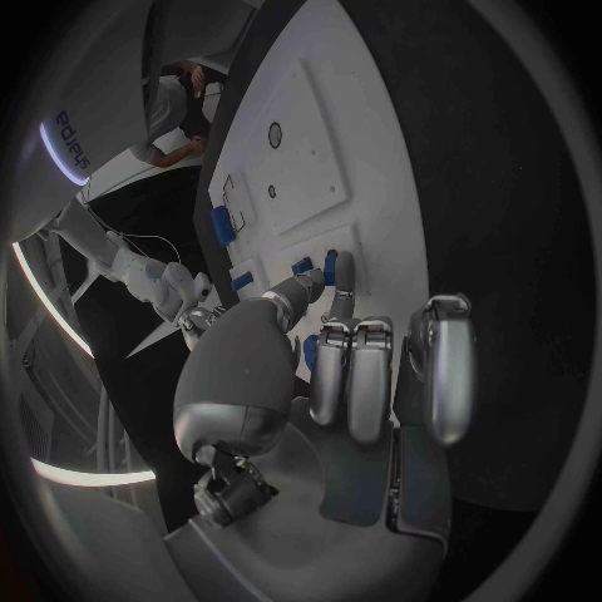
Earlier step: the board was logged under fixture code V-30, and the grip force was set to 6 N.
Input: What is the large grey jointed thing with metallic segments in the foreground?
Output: A robot hand
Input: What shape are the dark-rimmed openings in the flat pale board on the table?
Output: They are round.
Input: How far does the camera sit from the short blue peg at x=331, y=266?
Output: 14.0 cm
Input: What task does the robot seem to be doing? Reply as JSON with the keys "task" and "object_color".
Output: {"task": "handling small pieces at a board on the table", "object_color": "blue"}
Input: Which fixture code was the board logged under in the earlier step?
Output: V-30
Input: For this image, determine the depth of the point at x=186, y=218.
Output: 117.9 cm
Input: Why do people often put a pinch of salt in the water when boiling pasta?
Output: The salt seasons the pasta as it cooks, so it tastes less bland.
